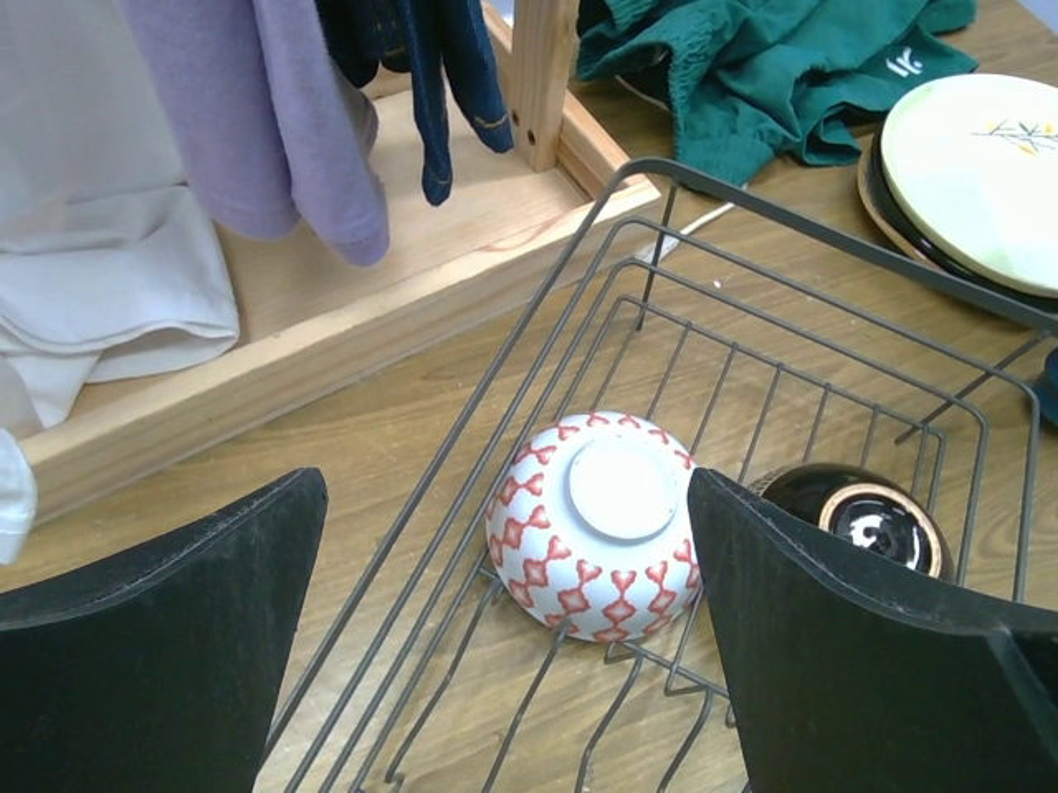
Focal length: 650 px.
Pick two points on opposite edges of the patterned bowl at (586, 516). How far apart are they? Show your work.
Real size ≈ 10.6 cm
Edge pixels: (587, 414), (597, 640)
Size in the image = √((597 - 587)² + (640 - 414)²) = 226 px
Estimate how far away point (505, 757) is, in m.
0.303
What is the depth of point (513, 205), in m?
0.459
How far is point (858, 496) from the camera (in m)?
0.285
